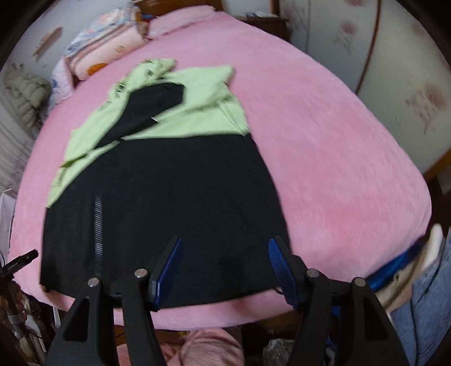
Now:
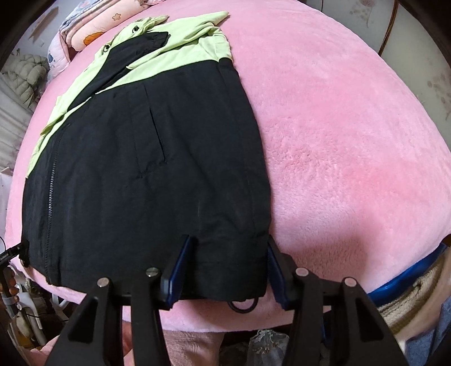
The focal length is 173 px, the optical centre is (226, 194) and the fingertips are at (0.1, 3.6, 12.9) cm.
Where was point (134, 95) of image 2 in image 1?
[168, 150]
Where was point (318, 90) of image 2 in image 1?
[310, 156]
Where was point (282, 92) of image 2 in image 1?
[286, 160]
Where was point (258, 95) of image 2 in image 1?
[272, 164]
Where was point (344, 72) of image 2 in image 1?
[328, 132]
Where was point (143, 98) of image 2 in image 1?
[178, 153]
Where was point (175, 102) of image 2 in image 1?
[210, 162]
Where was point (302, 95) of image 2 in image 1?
[299, 161]
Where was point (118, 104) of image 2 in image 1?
[153, 155]
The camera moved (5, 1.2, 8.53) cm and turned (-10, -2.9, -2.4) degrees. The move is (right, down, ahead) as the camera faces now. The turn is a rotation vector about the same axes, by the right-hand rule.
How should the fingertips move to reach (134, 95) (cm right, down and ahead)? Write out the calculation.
Same point in image 1: (168, 150)
Lens distortion: too large to triangulate
Estimated depth ≈ 15.6 cm
Right of the camera ≈ -10.9 cm
Down from the camera ≈ -11.6 cm
Offset = (right, down, depth) - fingertips = (-10.9, -11.6, 15.6) - (0.1, 3.6, 12.9) = (-11.0, -15.2, 2.7) cm
Would closing now pinch that exact spot? no
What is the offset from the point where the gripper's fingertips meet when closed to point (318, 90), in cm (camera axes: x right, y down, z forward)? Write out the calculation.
Same point in image 1: (310, 156)
Lens distortion: too large to triangulate
Estimated depth ≈ 13.5 cm
Right of the camera ≈ 9.4 cm
Down from the camera ≈ -10.7 cm
Offset = (right, down, depth) - fingertips = (9.4, -10.7, 13.5) - (0.1, 3.6, 12.9) = (9.3, -14.3, 0.6) cm
Would closing now pinch that exact spot? no
